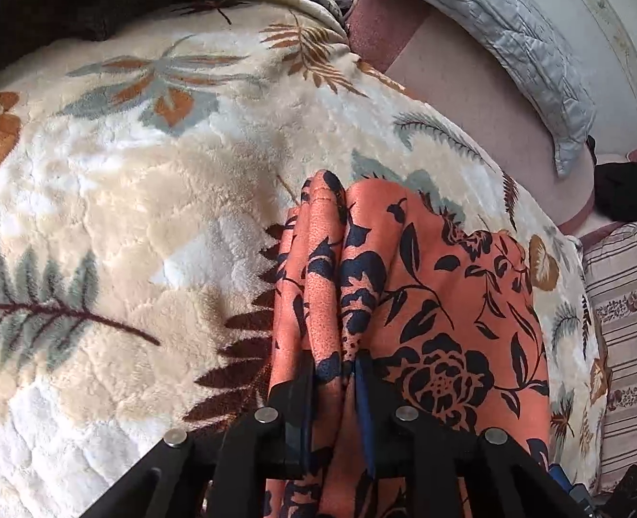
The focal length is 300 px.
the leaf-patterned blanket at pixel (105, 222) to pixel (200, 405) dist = 99 mm
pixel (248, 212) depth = 152 mm
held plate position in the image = No held plate in this image
